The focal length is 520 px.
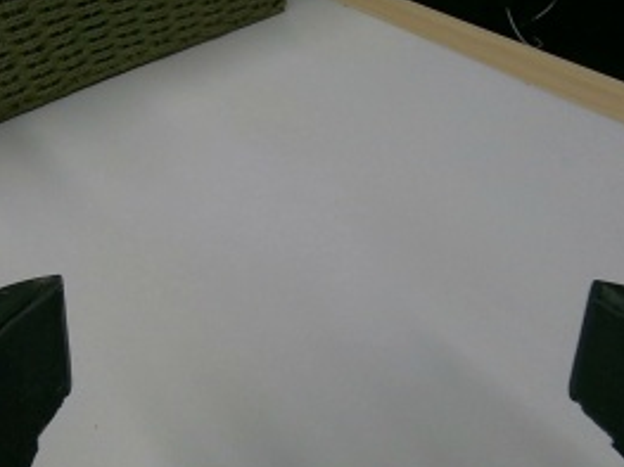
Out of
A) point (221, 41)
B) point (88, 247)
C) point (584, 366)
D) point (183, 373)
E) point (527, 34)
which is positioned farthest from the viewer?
point (527, 34)

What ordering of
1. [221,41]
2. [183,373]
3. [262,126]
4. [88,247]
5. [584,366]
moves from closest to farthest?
[584,366]
[183,373]
[88,247]
[262,126]
[221,41]

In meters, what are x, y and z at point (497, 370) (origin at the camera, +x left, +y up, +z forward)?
(-0.083, -0.062, 0.237)

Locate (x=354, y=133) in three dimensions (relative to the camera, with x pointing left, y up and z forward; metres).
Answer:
(-0.029, 0.069, 0.366)

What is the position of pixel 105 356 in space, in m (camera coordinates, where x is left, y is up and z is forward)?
(0.098, -0.059, 0.234)

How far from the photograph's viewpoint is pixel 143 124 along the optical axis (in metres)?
0.371

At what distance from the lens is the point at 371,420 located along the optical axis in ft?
0.715

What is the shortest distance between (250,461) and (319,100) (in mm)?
274

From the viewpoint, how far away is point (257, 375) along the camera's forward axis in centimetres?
23.1

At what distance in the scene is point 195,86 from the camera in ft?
1.340

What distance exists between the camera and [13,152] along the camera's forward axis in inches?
13.57

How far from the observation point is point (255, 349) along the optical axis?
24.0 cm

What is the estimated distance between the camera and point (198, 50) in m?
0.450

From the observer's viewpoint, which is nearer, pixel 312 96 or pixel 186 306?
pixel 186 306

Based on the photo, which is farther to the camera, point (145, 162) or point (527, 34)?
point (527, 34)

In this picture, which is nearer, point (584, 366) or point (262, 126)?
point (584, 366)

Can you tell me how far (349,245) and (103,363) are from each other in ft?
0.469

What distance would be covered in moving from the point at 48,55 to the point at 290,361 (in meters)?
0.298

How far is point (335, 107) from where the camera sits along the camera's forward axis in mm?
389

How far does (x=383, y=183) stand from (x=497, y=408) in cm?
15.3

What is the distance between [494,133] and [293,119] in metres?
0.139

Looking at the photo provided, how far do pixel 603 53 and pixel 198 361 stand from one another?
169.5 centimetres

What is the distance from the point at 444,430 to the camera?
216 mm
